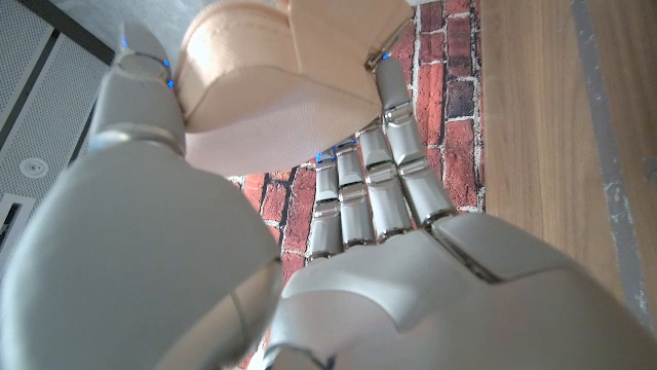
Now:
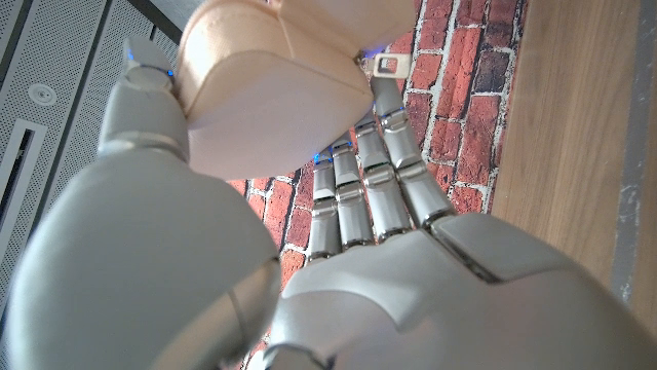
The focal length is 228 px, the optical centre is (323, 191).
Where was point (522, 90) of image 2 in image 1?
[491, 111]
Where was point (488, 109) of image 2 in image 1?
[463, 132]
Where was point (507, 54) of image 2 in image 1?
[471, 82]
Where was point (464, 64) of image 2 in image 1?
[433, 95]
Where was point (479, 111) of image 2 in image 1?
[456, 135]
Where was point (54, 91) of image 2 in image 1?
[47, 164]
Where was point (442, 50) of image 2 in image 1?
[412, 86]
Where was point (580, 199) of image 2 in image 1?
[568, 205]
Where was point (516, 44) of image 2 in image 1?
[478, 73]
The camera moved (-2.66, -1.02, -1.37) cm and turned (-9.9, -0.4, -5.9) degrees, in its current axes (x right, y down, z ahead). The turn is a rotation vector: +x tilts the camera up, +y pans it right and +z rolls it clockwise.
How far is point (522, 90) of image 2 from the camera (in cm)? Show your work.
In image 1: (491, 111)
Lens distortion: small, but non-square pixels can throw off triangulation
Estimated depth ≈ 43.8 cm
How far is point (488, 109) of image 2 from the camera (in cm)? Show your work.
In image 1: (463, 132)
Lens distortion: small, but non-square pixels can throw off triangulation
Estimated depth ≈ 49.8 cm
